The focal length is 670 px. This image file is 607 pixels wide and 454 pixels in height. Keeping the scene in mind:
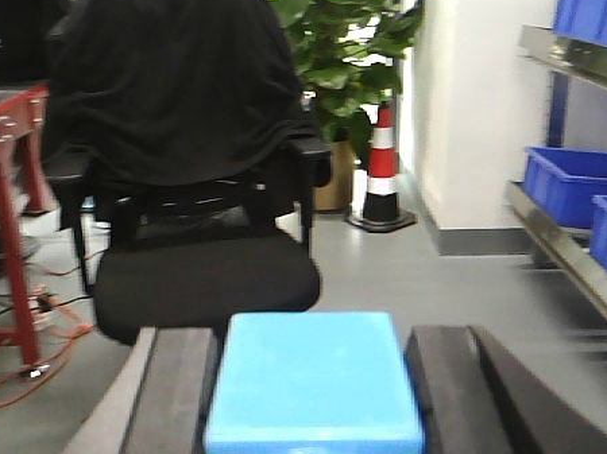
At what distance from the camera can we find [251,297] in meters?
1.424

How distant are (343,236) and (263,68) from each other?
44.62 inches

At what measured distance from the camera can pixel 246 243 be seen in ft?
5.435

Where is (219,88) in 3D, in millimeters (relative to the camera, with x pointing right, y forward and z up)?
(-215, 1690, 355)

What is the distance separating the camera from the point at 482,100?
7.335ft

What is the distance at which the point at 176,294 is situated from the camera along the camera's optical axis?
144.9cm

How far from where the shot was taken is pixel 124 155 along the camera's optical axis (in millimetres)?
1654

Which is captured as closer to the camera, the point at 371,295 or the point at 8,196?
the point at 8,196

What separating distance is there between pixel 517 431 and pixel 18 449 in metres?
1.790

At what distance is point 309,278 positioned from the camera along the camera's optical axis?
1.507 m

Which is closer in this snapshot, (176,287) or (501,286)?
(176,287)

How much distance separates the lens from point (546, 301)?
217.4 centimetres

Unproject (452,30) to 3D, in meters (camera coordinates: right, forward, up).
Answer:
(0.490, 2.175, 0.649)

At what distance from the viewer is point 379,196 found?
2.696 meters

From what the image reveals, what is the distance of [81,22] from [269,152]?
54.9 centimetres

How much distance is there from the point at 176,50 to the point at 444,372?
65.75 inches

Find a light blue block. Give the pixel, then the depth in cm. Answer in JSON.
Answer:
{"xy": [316, 385], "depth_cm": 9.4}

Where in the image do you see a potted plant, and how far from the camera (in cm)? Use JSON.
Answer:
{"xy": [336, 3], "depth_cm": 248.7}

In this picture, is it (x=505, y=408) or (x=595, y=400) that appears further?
(x=595, y=400)
